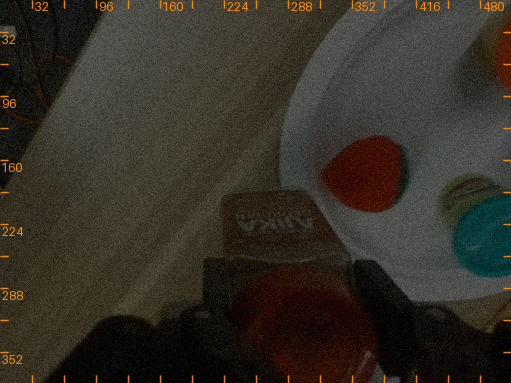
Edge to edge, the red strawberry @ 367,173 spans 5.0 cm.
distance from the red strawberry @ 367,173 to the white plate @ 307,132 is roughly 4.7 cm
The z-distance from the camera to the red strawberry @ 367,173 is 30.1 cm.
